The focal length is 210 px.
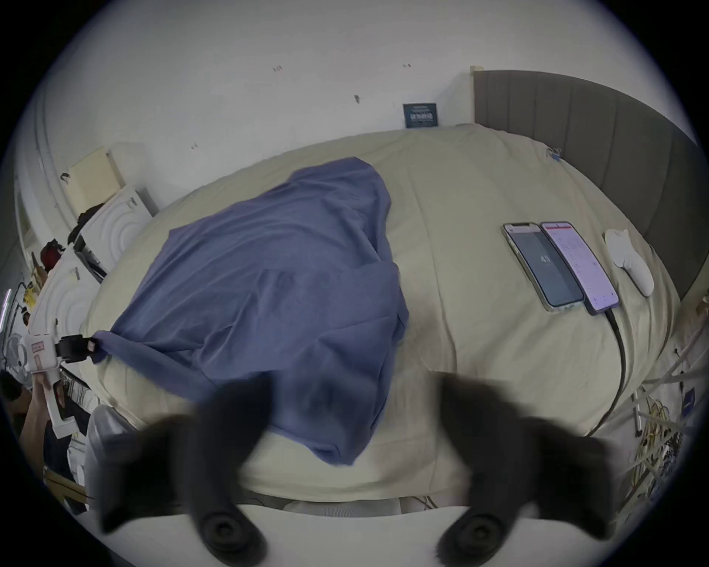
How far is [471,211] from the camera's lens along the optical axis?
27.9 cm

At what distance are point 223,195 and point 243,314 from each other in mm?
602

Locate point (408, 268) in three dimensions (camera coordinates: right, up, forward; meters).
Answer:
(0.062, 0.017, 0.234)

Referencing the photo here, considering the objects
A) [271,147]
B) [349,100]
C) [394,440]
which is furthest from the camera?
[271,147]

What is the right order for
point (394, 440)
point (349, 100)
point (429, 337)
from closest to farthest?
1. point (394, 440)
2. point (429, 337)
3. point (349, 100)

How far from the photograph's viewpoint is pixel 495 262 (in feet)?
0.700

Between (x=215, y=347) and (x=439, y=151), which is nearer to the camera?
(x=215, y=347)

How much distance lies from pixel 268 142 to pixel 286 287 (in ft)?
3.576

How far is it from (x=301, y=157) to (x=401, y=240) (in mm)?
643

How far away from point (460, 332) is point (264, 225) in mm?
350

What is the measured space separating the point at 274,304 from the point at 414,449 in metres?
0.211

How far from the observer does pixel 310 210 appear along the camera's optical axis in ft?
1.161

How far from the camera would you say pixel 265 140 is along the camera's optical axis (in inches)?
35.63

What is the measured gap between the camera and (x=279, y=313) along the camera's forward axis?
9.11 inches

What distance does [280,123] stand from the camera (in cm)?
84.6

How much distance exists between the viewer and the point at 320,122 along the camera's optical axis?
0.861 metres

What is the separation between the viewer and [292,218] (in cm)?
34.7

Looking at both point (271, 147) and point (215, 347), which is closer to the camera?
point (215, 347)

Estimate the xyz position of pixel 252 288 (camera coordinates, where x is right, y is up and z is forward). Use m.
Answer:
(-0.139, -0.007, 0.262)

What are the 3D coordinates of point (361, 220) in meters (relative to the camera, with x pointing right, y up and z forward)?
(0.010, 0.096, 0.311)

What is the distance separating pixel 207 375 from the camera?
0.194 m

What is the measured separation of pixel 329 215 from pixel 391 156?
0.293 metres

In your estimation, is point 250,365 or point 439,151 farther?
point 439,151
